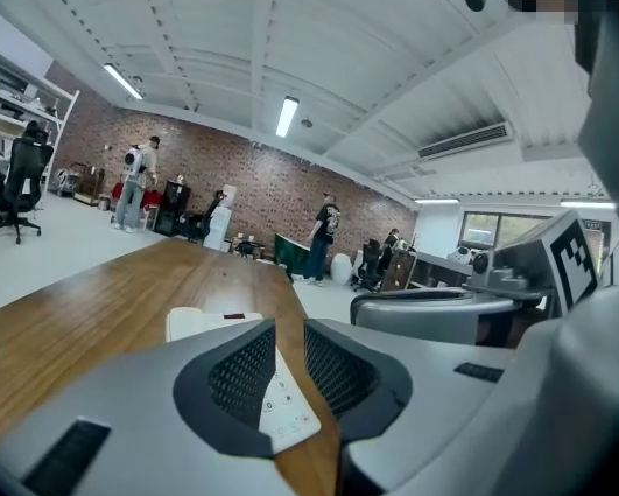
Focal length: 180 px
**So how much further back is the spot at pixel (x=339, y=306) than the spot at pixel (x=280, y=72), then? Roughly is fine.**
About 104 cm.

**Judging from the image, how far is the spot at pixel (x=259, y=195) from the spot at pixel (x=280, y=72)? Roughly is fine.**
About 229 cm.

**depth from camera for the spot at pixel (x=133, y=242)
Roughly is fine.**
About 182 cm.

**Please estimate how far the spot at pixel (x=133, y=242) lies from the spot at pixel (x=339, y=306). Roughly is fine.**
About 322 cm.

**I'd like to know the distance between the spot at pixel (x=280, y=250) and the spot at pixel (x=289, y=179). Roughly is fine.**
About 156 cm.

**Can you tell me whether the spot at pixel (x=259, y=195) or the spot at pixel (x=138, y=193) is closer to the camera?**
The spot at pixel (x=138, y=193).

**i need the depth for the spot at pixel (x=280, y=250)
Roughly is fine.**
About 331 cm.

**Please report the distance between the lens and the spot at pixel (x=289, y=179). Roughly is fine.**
About 356 cm.

